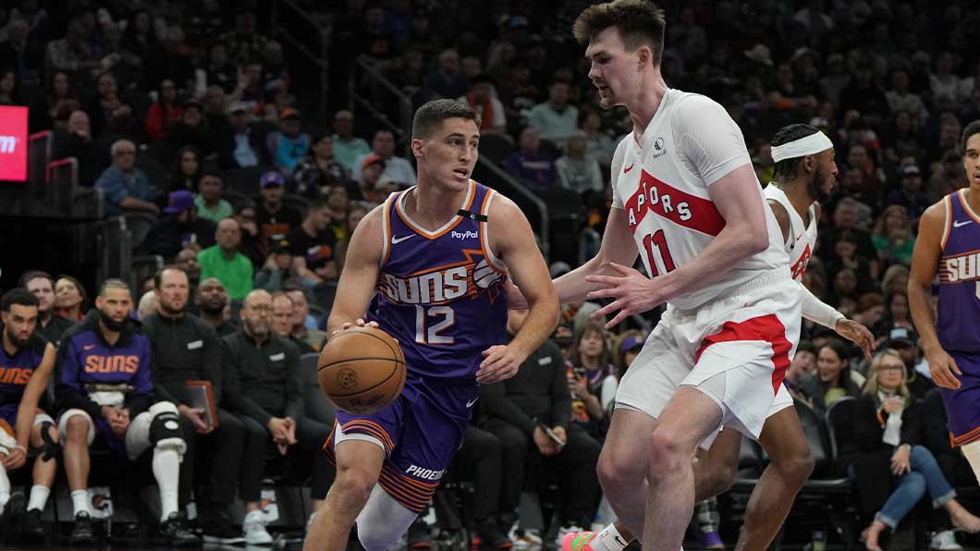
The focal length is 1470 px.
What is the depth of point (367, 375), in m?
4.652
